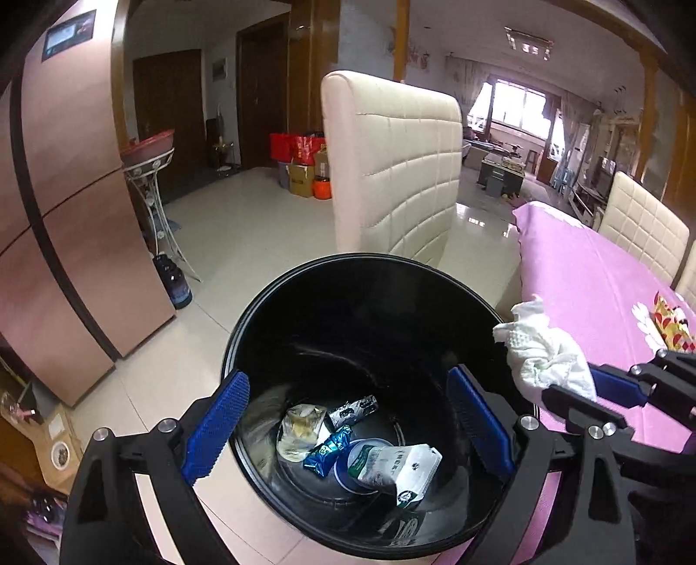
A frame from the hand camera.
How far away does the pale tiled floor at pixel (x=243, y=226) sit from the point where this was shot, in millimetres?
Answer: It's roughly 1948 mm from the lens.
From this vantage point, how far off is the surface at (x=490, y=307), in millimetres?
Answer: That's 207 mm.
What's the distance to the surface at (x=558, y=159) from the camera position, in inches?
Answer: About 138.9 in.
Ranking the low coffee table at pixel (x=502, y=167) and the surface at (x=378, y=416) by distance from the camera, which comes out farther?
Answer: the low coffee table at pixel (x=502, y=167)
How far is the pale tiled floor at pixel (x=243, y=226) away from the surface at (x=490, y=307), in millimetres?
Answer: Estimated: 2059 mm.
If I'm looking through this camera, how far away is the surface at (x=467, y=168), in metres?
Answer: 3.700 m, roughly.
